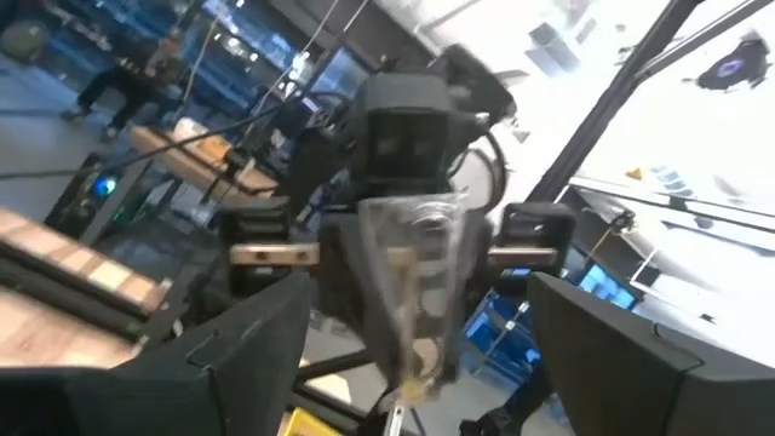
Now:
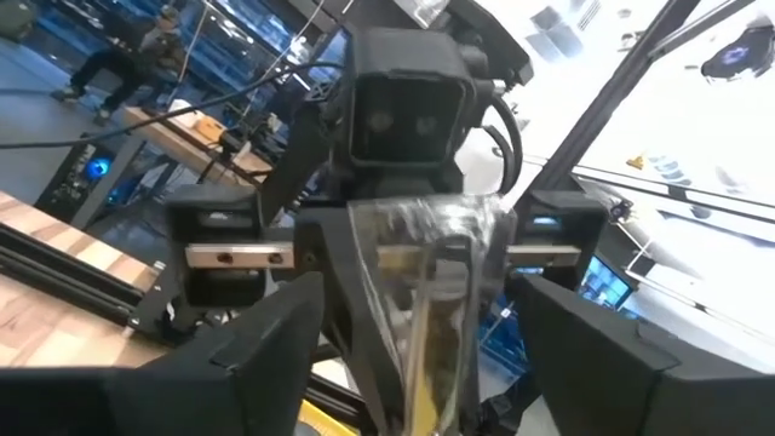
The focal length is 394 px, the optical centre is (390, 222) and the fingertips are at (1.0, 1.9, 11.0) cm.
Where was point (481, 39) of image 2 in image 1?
[475, 81]
